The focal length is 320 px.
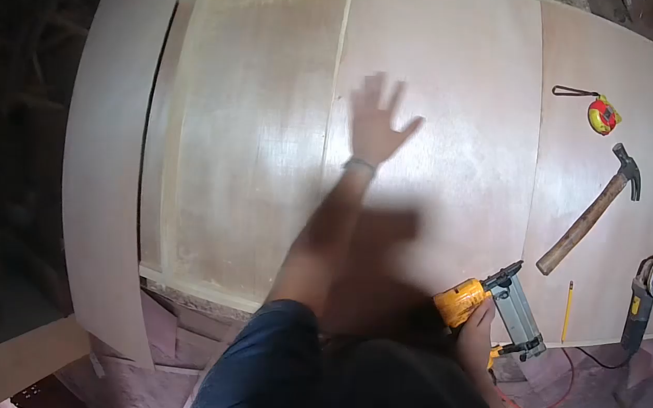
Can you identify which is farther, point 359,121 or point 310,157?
point 310,157

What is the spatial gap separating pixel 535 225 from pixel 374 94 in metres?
0.413

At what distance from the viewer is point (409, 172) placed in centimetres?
58.3

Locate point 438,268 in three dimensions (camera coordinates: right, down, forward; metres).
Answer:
(0.216, 0.128, 0.590)

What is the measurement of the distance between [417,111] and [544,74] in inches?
11.49

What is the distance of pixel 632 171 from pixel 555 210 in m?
0.230

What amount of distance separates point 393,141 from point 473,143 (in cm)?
15.4

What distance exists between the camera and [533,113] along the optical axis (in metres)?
0.518

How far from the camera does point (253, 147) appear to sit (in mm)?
695

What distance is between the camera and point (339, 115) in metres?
0.601

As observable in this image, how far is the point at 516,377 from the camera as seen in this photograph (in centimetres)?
125.2

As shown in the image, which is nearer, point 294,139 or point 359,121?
point 359,121

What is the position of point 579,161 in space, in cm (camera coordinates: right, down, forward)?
(51.7, -8.7, 50.2)

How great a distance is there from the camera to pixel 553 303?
0.544m

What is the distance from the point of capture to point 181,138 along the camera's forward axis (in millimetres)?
737

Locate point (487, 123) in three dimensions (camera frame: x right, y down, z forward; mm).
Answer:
(304, -155, 542)

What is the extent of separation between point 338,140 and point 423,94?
18.6 centimetres

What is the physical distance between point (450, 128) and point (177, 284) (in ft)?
2.473

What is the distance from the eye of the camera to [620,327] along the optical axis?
492 millimetres

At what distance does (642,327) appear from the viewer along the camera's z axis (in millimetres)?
432
